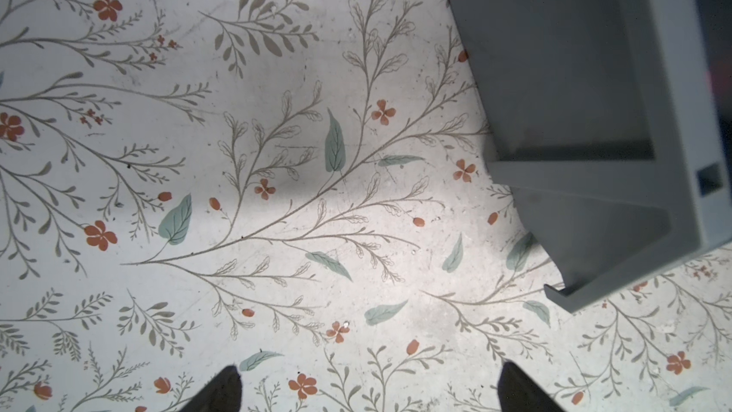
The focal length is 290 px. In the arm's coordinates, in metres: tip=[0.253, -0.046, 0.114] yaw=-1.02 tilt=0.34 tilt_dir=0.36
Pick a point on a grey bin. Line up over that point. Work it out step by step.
Grey bin: at (636, 171)
Going straight down, the gripper lands at: (355, 273)
Gap right in the image ~ 0.080 m
Gap up in the image ~ 0.063 m
Image right, in the arm's axes = (cos(yaw), sin(yaw)) = (cos(-1.02), sin(-1.02)) = (0.523, -0.852)
Image up, in the arm's axes = (-sin(yaw), cos(yaw)) = (0.852, 0.523)
Move = gap right * image right + gap up * image up = 0.080 * (0.523, -0.852) + 0.063 * (0.852, 0.523) = (0.096, -0.035) m
Target = tip + move = (0.253, -0.046) + (0.096, -0.035) = (0.349, -0.081) m
Length of the move = sqrt(0.096**2 + (-0.035)**2) = 0.102 m
Lined up before the move (within 0.02 m)? 0.102 >= 0.02, so no
